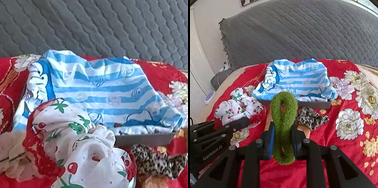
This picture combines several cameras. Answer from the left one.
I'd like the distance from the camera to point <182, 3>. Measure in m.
Approximately 0.683 meters.
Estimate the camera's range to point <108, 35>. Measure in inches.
Approximately 29.2 inches.
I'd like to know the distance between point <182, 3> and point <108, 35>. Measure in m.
Approximately 0.400 meters.
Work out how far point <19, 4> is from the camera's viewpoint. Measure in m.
Approximately 0.522 meters.
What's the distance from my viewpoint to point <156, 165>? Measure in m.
Approximately 0.212 meters.
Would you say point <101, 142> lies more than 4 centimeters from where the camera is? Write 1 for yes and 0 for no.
1
